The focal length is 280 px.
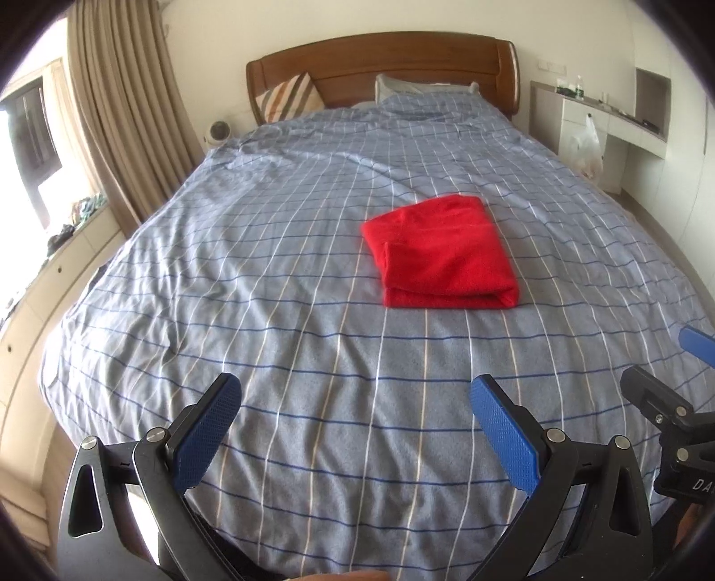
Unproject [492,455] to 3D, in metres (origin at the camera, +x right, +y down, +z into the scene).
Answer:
(0.124, 0.142, 0.194)

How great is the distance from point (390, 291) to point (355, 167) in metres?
0.510

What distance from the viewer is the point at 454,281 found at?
1.012ft

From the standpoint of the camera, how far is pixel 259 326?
0.337 metres

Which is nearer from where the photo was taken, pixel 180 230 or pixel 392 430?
pixel 392 430

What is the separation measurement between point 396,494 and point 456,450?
65 mm

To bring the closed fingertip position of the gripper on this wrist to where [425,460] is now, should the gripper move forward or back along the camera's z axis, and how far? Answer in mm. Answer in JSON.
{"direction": "forward", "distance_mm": 75}

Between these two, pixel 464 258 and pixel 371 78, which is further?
pixel 371 78

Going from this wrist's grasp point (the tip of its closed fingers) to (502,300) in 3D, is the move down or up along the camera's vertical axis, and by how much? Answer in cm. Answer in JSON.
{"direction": "up", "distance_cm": 2.9}

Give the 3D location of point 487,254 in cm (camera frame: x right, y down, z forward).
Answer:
(17.2, -5.3, 32.2)

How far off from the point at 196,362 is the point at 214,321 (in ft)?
0.220

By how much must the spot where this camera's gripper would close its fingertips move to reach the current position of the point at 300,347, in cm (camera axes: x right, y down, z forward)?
(-6.0, 2.3, 17.7)

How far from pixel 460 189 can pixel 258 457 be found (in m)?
0.582

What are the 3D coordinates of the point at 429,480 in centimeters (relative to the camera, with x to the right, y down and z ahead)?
(6.6, 15.9, 19.4)

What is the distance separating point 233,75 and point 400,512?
2345 millimetres

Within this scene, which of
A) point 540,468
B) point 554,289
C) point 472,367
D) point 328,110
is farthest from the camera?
point 328,110

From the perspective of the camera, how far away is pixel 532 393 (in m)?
0.221

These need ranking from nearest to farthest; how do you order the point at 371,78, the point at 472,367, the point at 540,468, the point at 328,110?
the point at 540,468, the point at 472,367, the point at 328,110, the point at 371,78

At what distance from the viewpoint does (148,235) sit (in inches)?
23.65

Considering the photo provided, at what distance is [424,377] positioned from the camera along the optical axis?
262 millimetres

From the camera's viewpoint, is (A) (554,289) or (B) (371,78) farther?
(B) (371,78)

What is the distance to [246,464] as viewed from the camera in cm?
22.0

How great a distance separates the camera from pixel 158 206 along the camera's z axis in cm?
154.7

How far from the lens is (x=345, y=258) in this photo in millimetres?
416

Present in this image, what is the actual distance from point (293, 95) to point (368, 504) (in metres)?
1.886

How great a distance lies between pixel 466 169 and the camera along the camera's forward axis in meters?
0.614

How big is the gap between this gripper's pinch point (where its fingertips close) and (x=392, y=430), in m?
0.137
